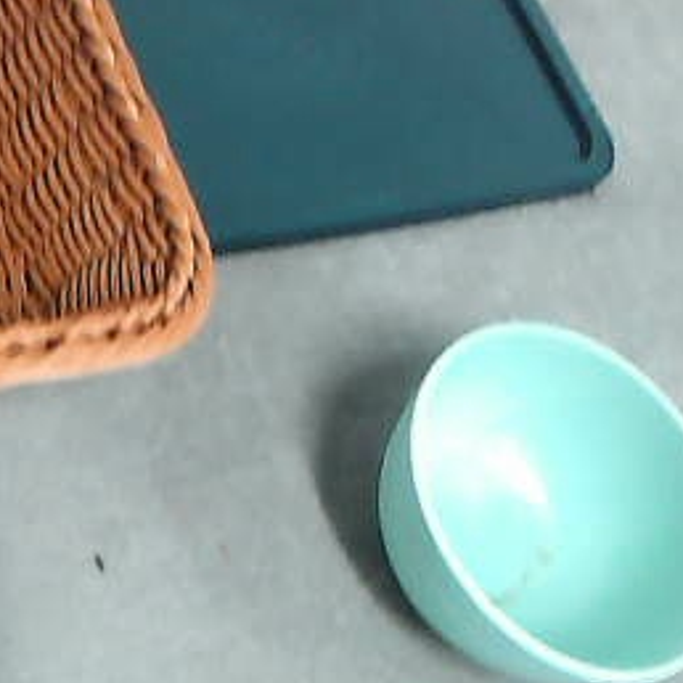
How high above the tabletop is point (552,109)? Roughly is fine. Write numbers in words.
Zero centimetres
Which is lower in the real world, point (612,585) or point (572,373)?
Point (612,585)
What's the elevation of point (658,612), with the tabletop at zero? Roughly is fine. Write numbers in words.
Four centimetres
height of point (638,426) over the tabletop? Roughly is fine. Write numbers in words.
Four centimetres
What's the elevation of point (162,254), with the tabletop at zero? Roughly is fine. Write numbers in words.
Six centimetres
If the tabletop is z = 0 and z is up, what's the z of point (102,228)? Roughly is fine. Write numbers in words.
Four centimetres
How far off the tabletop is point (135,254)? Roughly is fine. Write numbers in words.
Five centimetres
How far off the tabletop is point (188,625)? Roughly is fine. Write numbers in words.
Zero centimetres
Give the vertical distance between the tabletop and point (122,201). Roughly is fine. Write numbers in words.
Five centimetres
